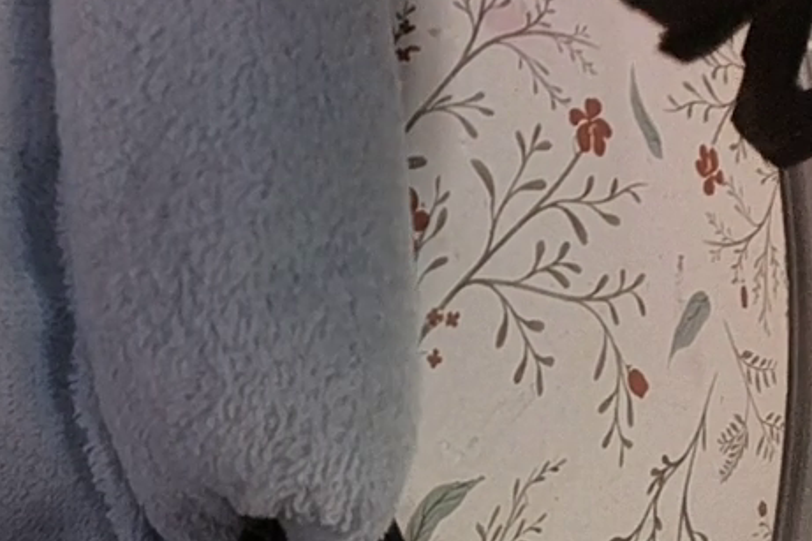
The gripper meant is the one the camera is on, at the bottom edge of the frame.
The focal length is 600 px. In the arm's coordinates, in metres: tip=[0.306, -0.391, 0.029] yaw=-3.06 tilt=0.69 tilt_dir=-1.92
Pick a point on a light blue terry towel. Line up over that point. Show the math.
Light blue terry towel: pixel (87, 291)
Where the gripper would land: (321, 529)
Error right in the image: about -0.039 m
Error up in the image: about 0.041 m
Image right, in the arm's axes = (cos(yaw), sin(yaw)) = (cos(-3.06), sin(-3.06)) = (-0.997, -0.082)
Image up, in the arm's axes = (-sin(yaw), cos(yaw)) = (0.082, -0.997)
Move = error right * image right + error up * image up = -0.039 * (-0.997, -0.082) + 0.041 * (0.082, -0.997) = (0.042, -0.038) m
Target = tip + move = (0.306, -0.391) + (0.042, -0.038) = (0.348, -0.429) m
Length of the move = sqrt(0.042^2 + (-0.038)^2) = 0.057 m
Already lined up (within 0.02 m)? 0.057 >= 0.02, so no
